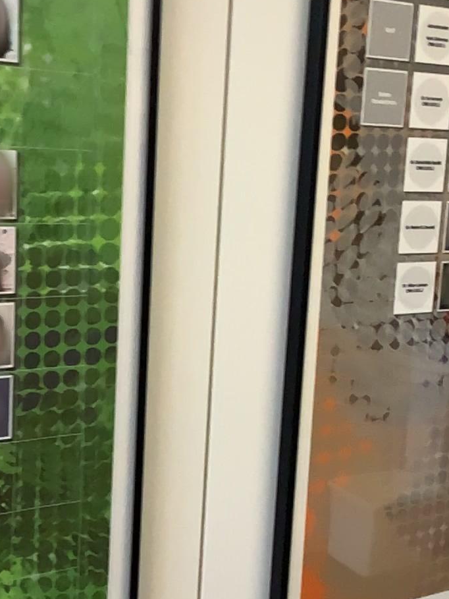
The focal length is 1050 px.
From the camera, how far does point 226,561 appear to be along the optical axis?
1.44 meters

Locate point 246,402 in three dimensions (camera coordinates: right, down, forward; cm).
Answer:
(3, 14, 141)

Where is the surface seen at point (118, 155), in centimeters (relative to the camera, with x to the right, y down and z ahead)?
(-12, -17, 122)

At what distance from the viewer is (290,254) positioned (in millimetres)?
1397

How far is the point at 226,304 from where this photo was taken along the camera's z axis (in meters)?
1.37

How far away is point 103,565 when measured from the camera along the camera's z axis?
4.29 feet

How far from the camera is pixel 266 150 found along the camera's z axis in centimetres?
136

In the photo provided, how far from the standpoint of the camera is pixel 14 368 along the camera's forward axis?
1.20m

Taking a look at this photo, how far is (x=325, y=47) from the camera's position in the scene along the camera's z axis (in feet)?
4.45

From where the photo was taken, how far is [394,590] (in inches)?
62.8

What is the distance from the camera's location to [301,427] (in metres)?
1.45
